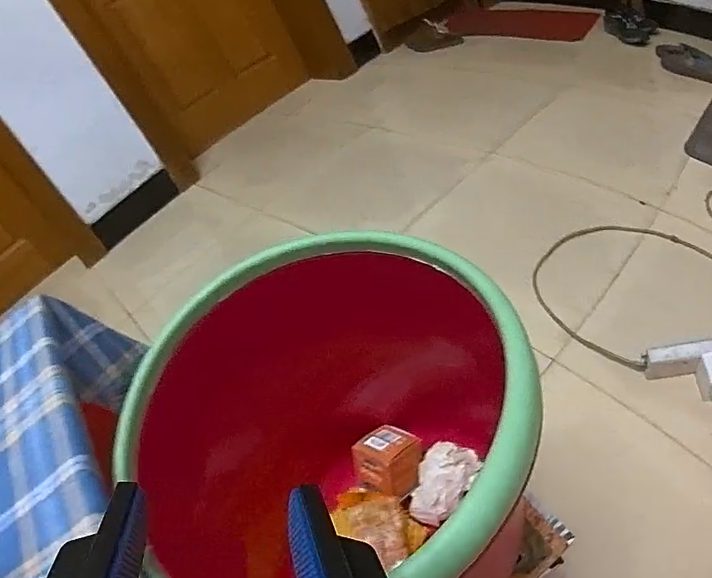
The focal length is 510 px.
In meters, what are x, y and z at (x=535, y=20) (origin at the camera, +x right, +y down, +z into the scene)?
(0.903, -1.247, 2.065)

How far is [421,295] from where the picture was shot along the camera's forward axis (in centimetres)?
31.9

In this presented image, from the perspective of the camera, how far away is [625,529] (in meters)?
0.596

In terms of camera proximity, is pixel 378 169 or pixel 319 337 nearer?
pixel 319 337

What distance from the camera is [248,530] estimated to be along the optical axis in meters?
0.368

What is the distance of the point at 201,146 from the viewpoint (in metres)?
2.055

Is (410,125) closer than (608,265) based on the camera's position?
No

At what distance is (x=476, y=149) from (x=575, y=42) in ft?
3.015

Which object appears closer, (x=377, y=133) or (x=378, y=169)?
(x=378, y=169)

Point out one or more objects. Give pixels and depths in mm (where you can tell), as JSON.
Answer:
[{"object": "crumpled white paper", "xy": [446, 470], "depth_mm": 407}, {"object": "orange noodle packet", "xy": [371, 520], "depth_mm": 375}, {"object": "power strip", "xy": [691, 362]}, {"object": "orange box", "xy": [388, 453], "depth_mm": 422}]

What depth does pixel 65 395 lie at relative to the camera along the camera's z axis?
295mm

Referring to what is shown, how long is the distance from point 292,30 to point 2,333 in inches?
82.84

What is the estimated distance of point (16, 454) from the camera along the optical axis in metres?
0.264

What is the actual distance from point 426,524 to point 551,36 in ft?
6.933

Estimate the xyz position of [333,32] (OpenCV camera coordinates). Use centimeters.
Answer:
(-3.4, -109.6, 201.4)

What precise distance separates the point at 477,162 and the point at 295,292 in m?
1.130

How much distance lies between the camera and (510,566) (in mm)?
330

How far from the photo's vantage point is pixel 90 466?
0.800ft
